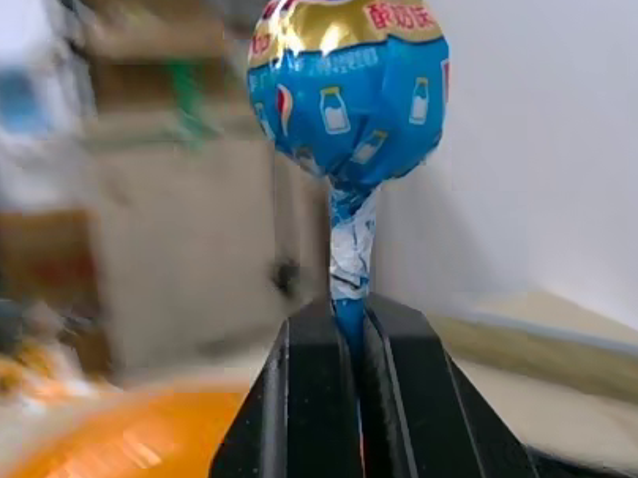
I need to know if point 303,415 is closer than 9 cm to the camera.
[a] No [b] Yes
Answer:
b
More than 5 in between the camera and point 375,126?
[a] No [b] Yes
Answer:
a
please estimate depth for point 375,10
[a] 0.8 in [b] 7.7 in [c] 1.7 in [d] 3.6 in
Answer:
d
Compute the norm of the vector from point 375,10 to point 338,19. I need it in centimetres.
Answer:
0.6 cm
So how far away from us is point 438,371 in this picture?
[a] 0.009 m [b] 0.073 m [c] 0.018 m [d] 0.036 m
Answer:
b
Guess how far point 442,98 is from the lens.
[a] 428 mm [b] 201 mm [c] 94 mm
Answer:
c
